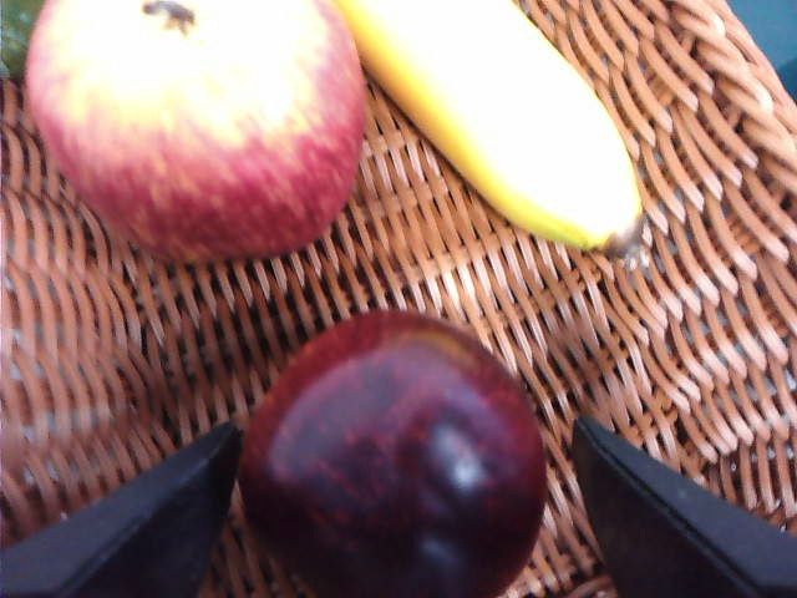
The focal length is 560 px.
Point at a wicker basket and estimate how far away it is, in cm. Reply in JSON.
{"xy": [697, 249], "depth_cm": 14.5}
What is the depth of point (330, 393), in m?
0.101
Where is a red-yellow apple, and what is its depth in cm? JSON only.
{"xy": [193, 118], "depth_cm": 10.6}
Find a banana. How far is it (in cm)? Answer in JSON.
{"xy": [498, 112], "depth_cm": 13.9}
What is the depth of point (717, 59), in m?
0.131
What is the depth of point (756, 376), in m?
0.138
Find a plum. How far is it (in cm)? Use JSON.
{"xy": [392, 455], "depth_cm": 9.6}
